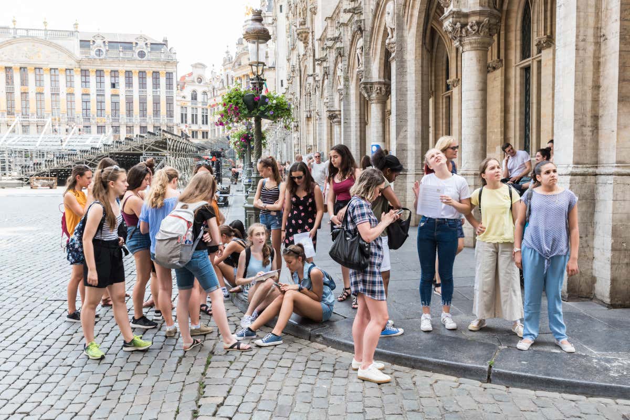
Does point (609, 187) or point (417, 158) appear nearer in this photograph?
point (609, 187)

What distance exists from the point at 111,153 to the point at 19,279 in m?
35.5

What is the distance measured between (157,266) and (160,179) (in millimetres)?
868

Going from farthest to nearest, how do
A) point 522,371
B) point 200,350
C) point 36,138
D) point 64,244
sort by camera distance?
point 36,138, point 64,244, point 200,350, point 522,371

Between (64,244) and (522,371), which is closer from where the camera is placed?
(522,371)

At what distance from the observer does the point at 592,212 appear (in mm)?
6336

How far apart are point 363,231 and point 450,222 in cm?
154

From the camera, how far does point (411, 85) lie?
13133 mm

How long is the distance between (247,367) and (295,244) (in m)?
1.52

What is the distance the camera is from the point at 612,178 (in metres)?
6.10

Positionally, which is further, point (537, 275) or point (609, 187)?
point (609, 187)

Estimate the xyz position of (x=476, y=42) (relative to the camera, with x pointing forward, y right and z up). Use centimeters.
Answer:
(987, 283, 293)

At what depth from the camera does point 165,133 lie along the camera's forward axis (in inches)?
1670

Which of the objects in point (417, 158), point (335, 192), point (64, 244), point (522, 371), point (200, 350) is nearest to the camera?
point (522, 371)

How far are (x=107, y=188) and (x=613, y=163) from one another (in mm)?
5267

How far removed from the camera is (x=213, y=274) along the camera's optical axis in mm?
5309

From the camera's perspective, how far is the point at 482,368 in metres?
4.51

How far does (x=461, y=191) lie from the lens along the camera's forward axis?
215 inches

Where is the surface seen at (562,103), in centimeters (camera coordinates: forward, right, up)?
(647, 284, 122)

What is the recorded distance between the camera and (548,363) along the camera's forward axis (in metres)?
4.57

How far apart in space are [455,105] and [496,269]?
9815 mm

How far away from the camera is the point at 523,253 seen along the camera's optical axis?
17.0ft

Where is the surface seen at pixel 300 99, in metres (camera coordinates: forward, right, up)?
(39.94, -1.02, 7.83)
